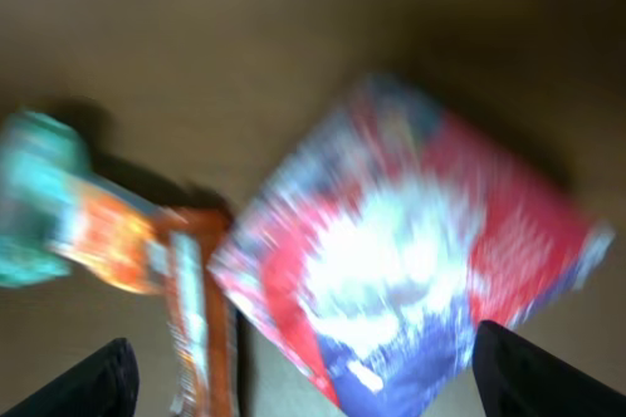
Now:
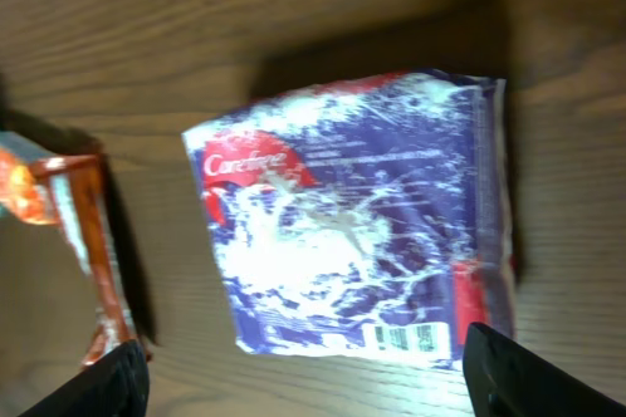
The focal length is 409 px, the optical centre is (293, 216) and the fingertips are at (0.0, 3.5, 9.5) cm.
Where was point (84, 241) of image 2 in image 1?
[205, 317]
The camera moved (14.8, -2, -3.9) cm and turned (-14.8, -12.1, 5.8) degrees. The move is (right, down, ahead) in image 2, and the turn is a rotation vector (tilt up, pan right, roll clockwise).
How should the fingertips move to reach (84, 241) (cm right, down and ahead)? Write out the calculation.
Match in image 1: (205, 317)
Lens distortion: small
Corrected for the turn = (205, 317) rotated by (14.8, 12.1, -5.8) degrees = (299, 212)
Shift in x = 299 − 84 = 215 px
Pixels from centre = 299 − 293 = 6 px
Depth = (focal length × move right − pixels from centre × move ahead) / shift = (409 × 14.8 − 6 × (-3.9)) / 215 = (6053.2 − (-23.4)) / 215 = 6076.6 / 215 = 28.3 cm
Right of the camera = (x − centre x) × depth / focal length = (84 − 293) × 28.3 / 409 = -14.5 cm
Down from the camera = (y − centre y) × depth / focal length = (241 − 216) × 28.3 / 409 = 1.7 cm
From the fingertips = (right, down, depth) − fingertips = (-14.5, 1.7, 28.3) − (0.0, 3.5, 9.5) = (-14.5, -1.8, 18.8) cm
If I closed now, would that point be between the fingertips? no
